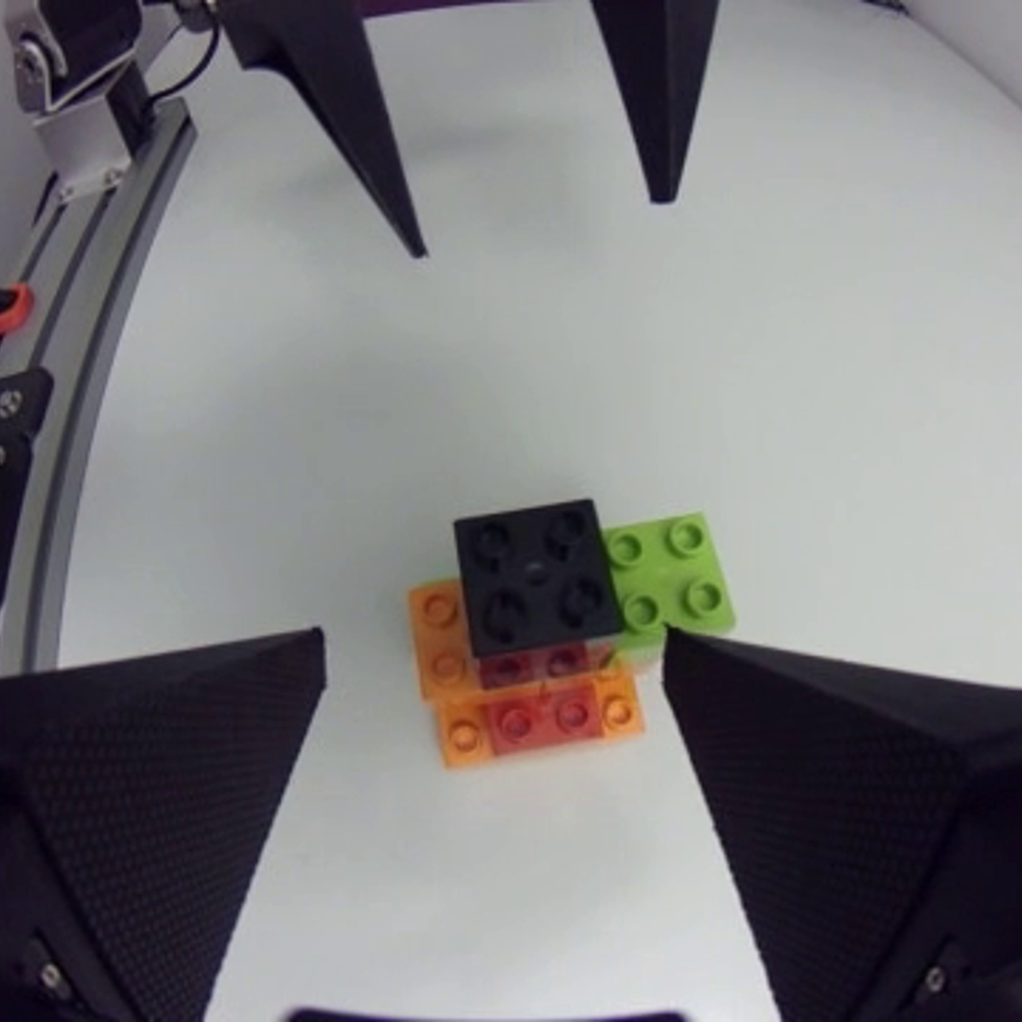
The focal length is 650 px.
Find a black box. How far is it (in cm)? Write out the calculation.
Position in the image: (532, 552)
Edge pixels: (465, 589), (605, 566)
Span in the image = √((605 - 465)² + (589 - 566)²) = 142 px
True span ≈ 3.2 cm
Distance from the camera = focal length × true span / span in the image = 650 × 3.2 / 142 = 14.6 cm
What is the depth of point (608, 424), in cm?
26.7
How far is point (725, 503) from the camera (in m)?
0.247
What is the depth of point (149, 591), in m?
0.233
